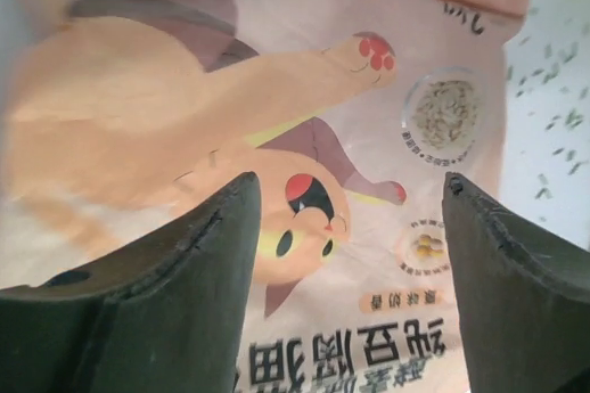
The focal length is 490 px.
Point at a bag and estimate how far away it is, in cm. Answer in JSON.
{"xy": [244, 50], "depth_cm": 20.8}
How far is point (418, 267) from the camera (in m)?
0.277
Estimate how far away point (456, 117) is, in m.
0.254
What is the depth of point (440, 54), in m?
0.236
